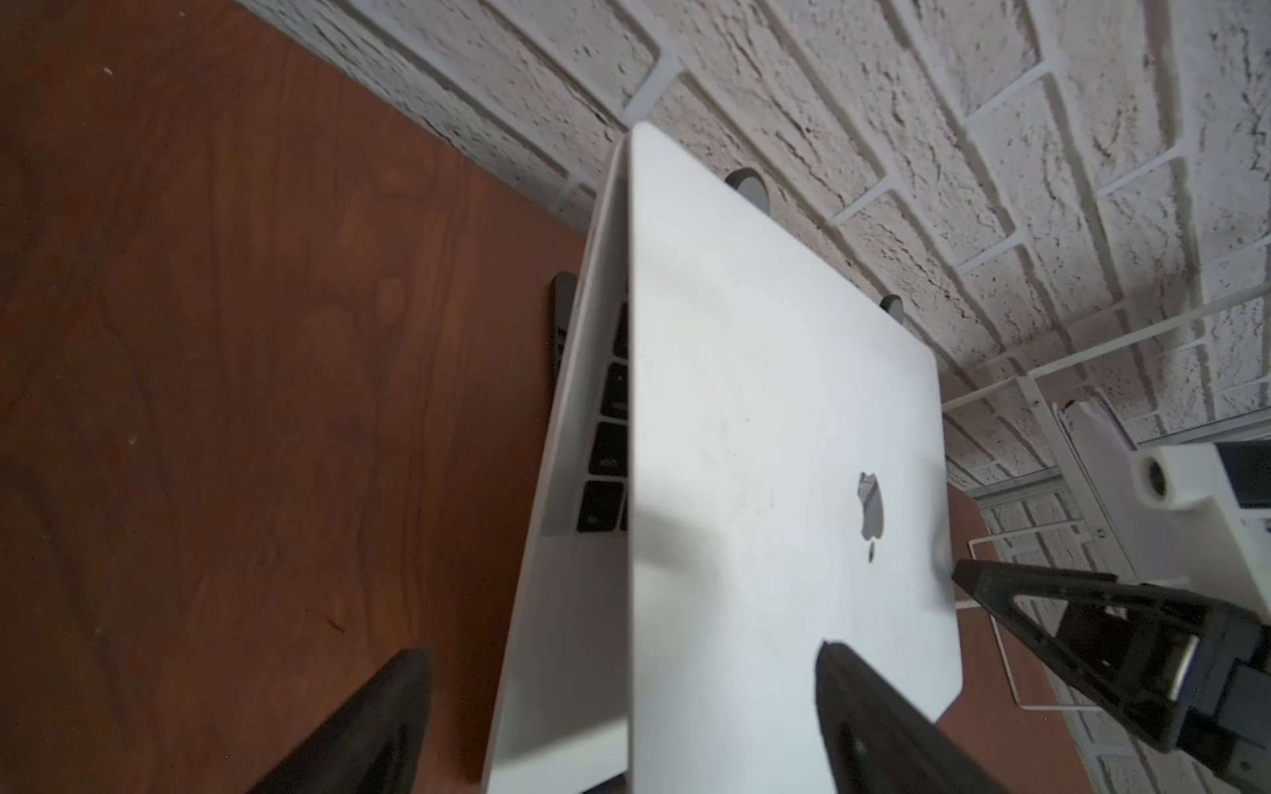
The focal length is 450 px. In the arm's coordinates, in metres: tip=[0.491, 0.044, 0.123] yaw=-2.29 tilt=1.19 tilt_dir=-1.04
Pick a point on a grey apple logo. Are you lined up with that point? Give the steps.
Grey apple logo: pixel (867, 489)
Spot straight below the gripper: (492, 684)
Error right in the picture ≈ 0.146 m
Error up in the picture ≈ 0.078 m
Picture right, in the arm's axes = (cos(yaw), sin(yaw)) = (cos(-2.29), sin(-2.29)) = (-0.659, -0.752)
Picture up, in the arm's axes = (-sin(yaw), cos(yaw)) = (0.752, -0.659)
Move = error right × picture right + error up × picture up = 0.146 × (-0.659, -0.752) + 0.078 × (0.752, -0.659) = (-0.038, -0.161) m
Target = tip + move = (0.491, 0.044) + (-0.038, -0.161) = (0.453, -0.117) m
Distance to move = √((-0.038)² + (-0.161)²) = 0.165 m
Lined up (within 0.02 m)? 0.165 ≥ 0.02, so no
